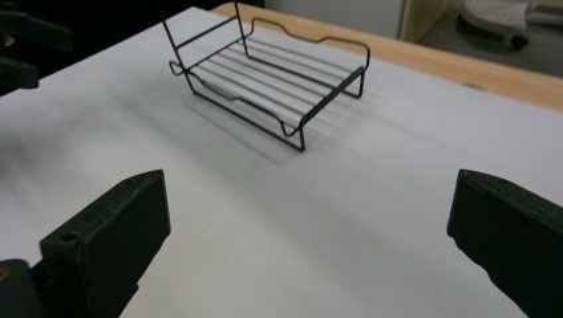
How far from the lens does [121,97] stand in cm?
41.3

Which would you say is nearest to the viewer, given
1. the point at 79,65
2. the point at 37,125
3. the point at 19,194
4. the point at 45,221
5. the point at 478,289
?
the point at 478,289

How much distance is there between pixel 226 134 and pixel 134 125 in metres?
0.129

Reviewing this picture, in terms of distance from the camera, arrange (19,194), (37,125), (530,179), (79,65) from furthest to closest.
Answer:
(79,65) > (37,125) > (19,194) > (530,179)

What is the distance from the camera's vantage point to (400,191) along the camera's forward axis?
25.0cm

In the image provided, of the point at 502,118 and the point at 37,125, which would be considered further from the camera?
the point at 37,125

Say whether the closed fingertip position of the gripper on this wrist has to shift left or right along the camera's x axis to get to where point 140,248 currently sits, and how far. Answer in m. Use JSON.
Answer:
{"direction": "left", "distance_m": 0.046}

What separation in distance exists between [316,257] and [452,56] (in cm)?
35.7

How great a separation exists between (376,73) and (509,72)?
0.166 meters

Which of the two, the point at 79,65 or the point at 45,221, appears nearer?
the point at 45,221

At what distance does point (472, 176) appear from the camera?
0.274ft

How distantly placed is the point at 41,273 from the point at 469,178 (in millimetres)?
108

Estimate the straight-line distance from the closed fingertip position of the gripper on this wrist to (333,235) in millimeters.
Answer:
134

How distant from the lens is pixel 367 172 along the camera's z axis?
10.51 inches

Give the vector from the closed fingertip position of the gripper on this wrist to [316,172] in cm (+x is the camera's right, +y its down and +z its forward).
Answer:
(2.6, 0.4, 16.2)

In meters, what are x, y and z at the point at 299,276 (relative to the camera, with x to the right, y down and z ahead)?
(0.014, 0.086, 0.213)

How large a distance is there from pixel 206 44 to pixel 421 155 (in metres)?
0.392

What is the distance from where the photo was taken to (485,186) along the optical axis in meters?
0.079

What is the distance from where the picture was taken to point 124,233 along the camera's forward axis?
6.9 cm

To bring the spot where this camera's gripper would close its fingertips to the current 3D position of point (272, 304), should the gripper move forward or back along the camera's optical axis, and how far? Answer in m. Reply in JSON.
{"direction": "forward", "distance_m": 0.090}

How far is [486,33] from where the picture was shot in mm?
1471

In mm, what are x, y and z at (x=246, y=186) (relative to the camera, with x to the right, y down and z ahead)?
(-32, 25, 275)

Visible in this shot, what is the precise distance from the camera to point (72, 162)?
0.332 meters

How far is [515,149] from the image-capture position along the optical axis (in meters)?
0.264

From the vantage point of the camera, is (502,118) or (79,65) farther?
(79,65)

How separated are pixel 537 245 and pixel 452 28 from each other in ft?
6.163

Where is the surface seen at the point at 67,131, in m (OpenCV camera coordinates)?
(-0.278, -0.036, 0.373)
